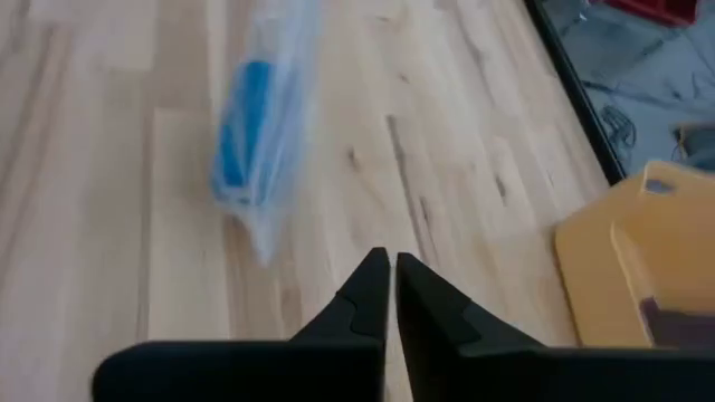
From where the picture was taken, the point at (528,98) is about 53 centimetres away.
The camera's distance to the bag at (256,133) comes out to 23 centimetres.
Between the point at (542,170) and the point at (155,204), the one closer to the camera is the point at (155,204).
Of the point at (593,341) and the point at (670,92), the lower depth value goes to the point at (593,341).
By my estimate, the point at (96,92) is 28 centimetres from the camera.
